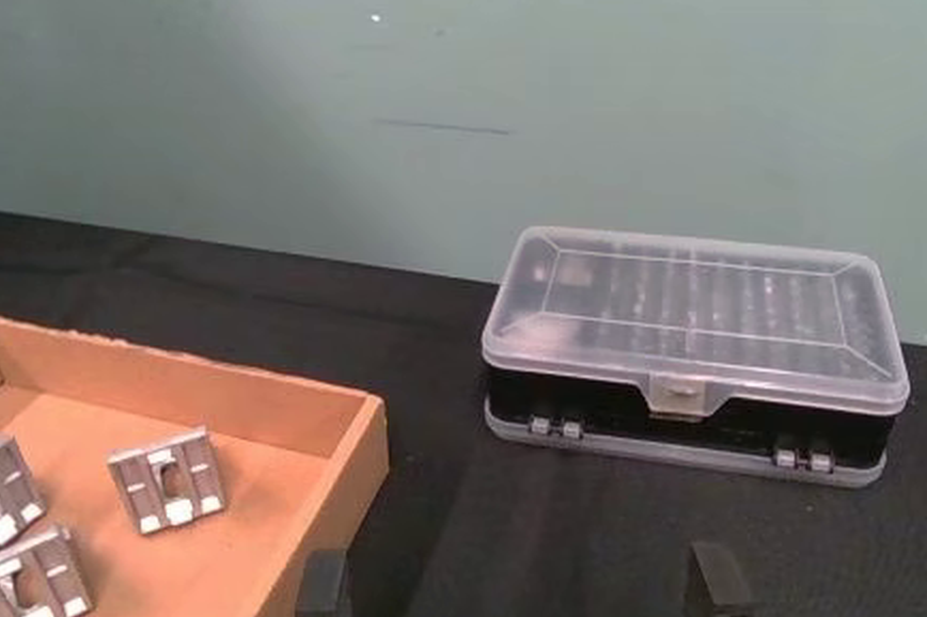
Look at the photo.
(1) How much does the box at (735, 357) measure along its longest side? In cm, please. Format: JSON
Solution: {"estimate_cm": 16}
